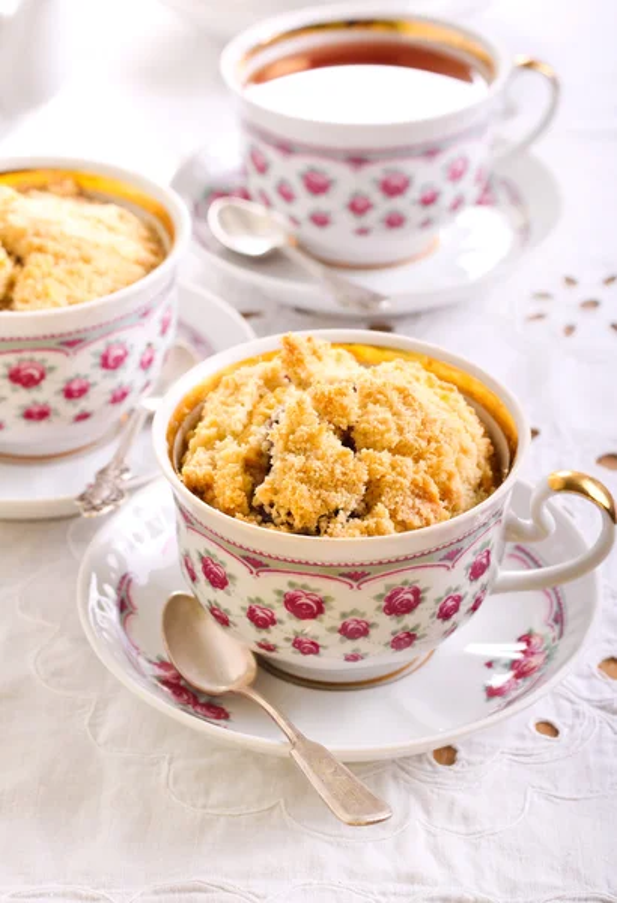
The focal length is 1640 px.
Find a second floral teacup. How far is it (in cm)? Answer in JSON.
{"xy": [366, 574], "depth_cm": 39.3}
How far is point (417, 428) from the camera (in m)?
0.418
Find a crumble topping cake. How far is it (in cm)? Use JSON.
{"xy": [336, 446], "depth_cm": 41.3}
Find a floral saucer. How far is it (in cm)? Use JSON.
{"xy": [339, 718], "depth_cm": 41.6}
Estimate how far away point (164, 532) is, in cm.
47.4
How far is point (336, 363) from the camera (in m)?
0.444
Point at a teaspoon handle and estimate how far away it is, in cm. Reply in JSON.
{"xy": [327, 774], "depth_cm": 39.2}
